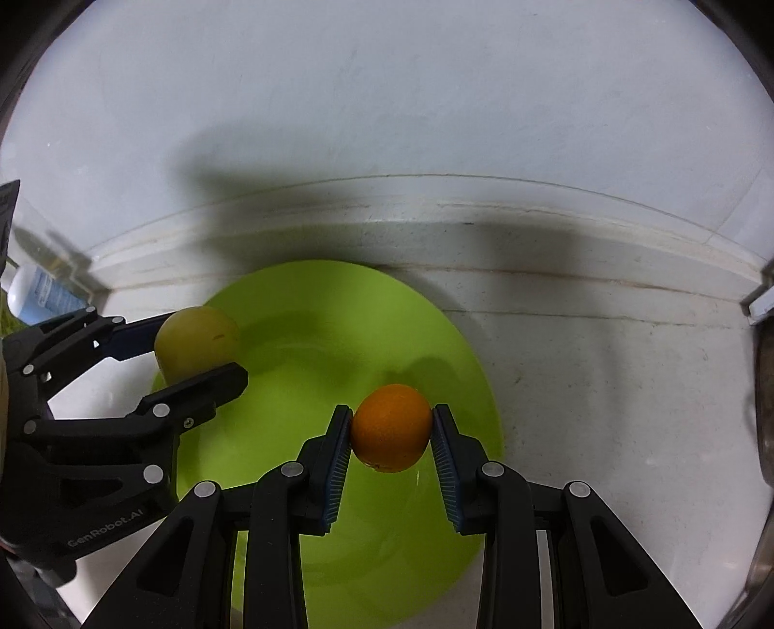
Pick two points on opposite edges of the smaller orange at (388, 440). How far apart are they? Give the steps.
Physical size ≈ 3.5 cm
Opposite edges: (383, 473), (399, 383)
Apparent size = √((399 - 383)² + (473 - 383)²) = 91 px
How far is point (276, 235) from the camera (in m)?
0.17
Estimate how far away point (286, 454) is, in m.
0.15
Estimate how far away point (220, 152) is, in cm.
11.8
